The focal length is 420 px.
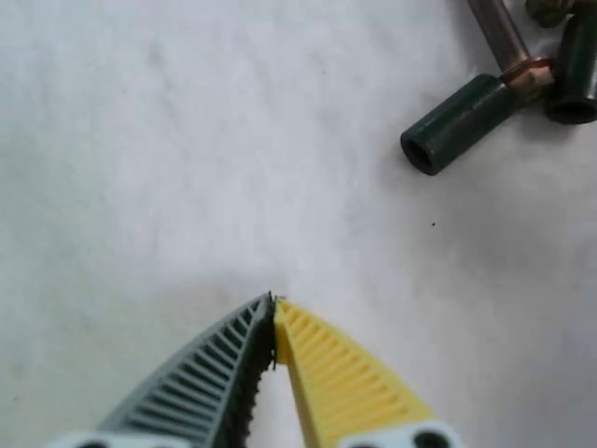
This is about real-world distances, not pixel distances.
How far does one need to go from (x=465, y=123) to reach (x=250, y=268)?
0.09 m

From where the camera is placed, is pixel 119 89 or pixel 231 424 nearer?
pixel 231 424

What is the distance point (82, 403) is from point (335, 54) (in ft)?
0.51

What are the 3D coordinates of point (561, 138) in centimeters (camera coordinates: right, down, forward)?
(9.3, -3.1, 15.0)

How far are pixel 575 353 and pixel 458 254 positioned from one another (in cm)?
4.8

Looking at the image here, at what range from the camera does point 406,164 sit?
15.2 cm

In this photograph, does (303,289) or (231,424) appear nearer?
(231,424)

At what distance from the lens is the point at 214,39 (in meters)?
0.17

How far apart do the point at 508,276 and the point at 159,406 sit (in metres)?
0.12

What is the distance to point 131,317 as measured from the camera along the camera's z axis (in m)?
0.15

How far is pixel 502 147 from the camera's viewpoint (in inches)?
5.95

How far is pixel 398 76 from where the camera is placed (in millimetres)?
159

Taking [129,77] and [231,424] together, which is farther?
[129,77]

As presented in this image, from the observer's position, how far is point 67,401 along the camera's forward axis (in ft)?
0.47

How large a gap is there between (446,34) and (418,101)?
30mm

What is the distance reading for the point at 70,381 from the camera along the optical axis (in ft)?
0.47

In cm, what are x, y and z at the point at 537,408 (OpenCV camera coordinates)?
(7.6, 5.8, 13.4)

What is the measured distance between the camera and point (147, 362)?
144 mm

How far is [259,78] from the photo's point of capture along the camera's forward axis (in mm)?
162

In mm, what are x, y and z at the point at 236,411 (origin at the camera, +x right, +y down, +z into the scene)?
(-13, 39, 89)
